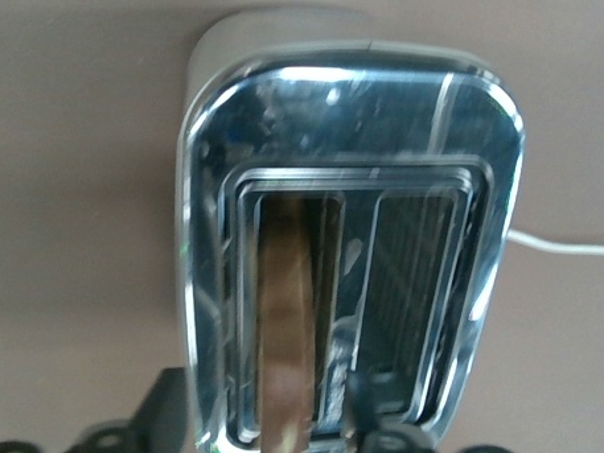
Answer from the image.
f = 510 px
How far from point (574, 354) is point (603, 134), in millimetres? 260
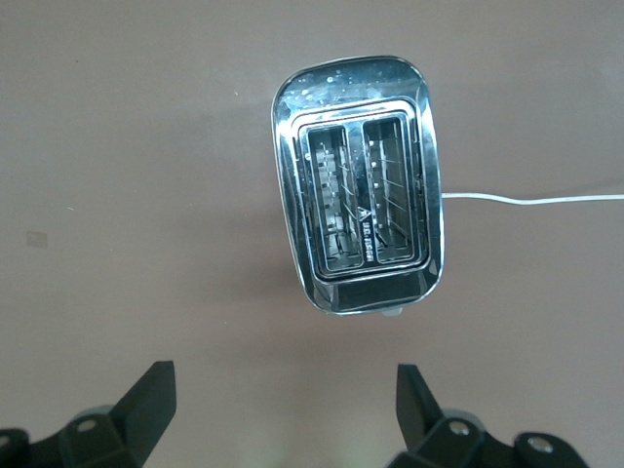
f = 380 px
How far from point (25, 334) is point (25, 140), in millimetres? 299
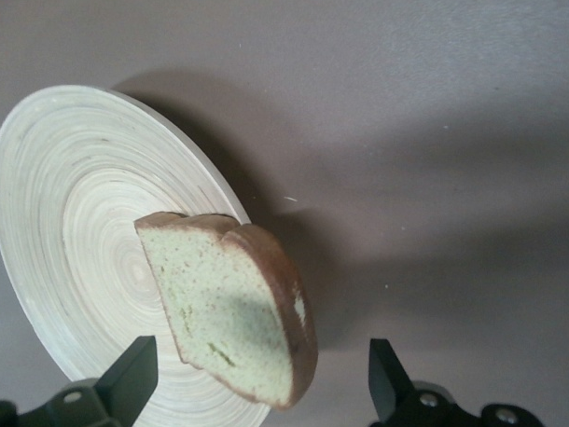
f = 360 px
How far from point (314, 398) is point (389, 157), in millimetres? 189
